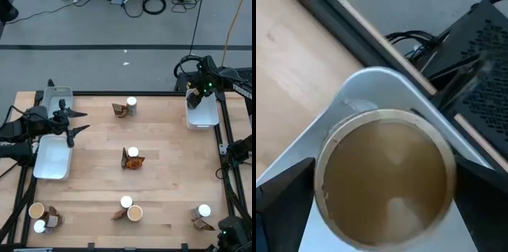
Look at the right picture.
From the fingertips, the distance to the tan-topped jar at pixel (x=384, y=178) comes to 0.6 inches.
